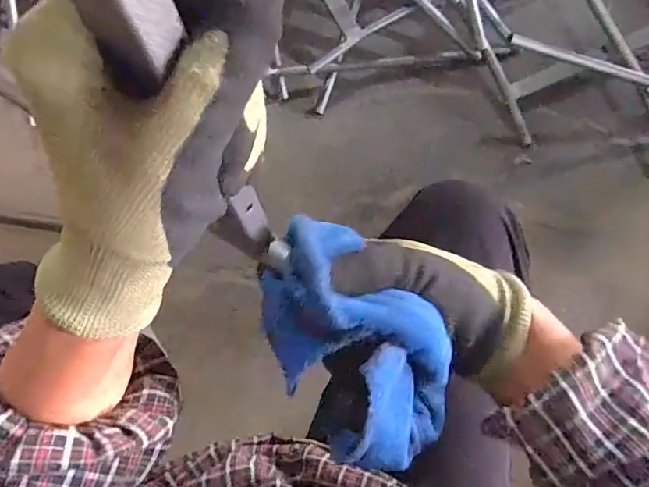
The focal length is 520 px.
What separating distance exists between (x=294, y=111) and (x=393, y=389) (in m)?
0.838

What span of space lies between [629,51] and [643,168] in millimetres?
228

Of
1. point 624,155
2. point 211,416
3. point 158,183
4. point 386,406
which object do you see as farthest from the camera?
point 624,155

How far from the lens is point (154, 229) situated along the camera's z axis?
0.588 feet

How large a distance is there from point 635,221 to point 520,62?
1.283ft

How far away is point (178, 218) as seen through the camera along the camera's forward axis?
0.585 feet

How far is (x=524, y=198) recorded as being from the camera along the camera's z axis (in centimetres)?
106.9

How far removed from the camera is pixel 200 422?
0.924m

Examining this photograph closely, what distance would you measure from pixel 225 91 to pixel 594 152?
107.4 cm

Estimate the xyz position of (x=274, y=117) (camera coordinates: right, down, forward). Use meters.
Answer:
(-0.098, -0.250, 1.028)

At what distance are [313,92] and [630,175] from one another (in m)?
0.653

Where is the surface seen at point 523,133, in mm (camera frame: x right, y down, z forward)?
(376, -209, 969)

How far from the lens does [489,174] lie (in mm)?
991

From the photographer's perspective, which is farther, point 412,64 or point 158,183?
point 412,64

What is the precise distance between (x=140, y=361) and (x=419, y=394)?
0.520 feet

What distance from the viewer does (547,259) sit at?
103.3 centimetres

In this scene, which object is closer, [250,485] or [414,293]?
[414,293]

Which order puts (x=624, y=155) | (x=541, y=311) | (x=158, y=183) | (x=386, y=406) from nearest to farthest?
1. (x=158, y=183)
2. (x=386, y=406)
3. (x=541, y=311)
4. (x=624, y=155)

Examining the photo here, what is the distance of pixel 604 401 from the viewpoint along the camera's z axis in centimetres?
28.4

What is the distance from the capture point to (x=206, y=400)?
93.4 centimetres

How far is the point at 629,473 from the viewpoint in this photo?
0.923ft

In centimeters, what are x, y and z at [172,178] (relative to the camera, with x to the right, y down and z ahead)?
(-4.7, -2.0, 16.3)

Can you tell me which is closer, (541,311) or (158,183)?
(158,183)
